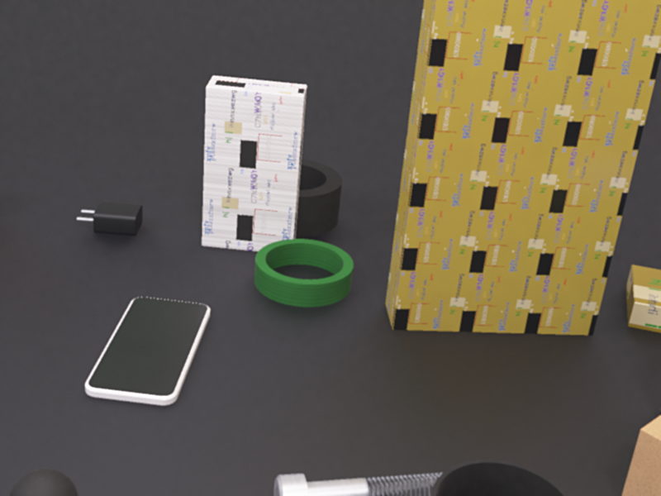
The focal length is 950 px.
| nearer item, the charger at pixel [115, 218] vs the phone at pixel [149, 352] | phone |
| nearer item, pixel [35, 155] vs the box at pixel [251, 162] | box at pixel [251, 162] |
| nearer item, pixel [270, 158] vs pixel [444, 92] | pixel [444, 92] |
